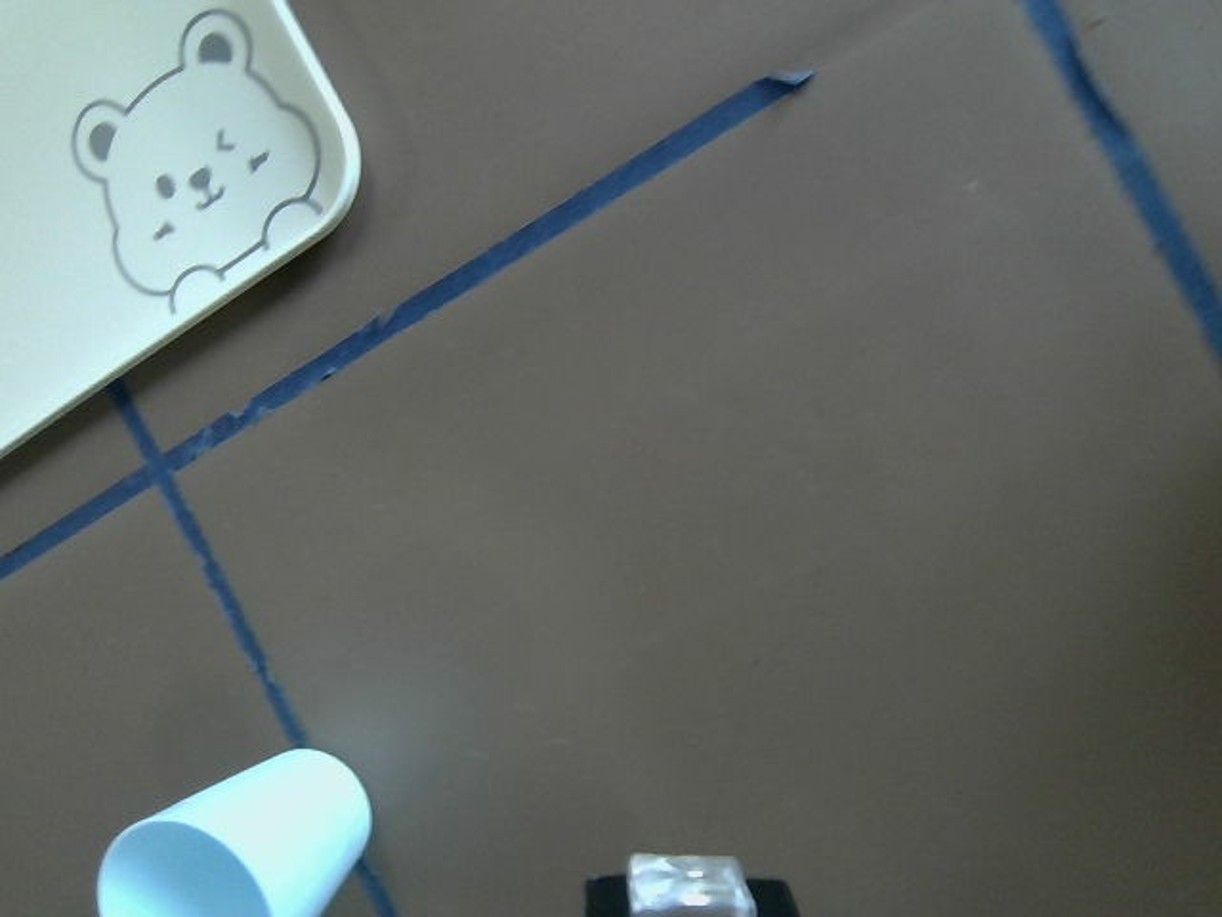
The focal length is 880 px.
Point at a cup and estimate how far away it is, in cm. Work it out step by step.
Position in the image: (264, 845)
Edges: (121, 832), (369, 832)
Size in the image = 369 − 121 = 248 px
Real size ≈ 9.6 cm
Distance from the camera = focal length × real size ÷ size in the image = 880 × 9.6 ÷ 248 = 34.1 cm
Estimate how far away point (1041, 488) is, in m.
0.30
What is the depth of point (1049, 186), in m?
0.29
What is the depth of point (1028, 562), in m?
0.31
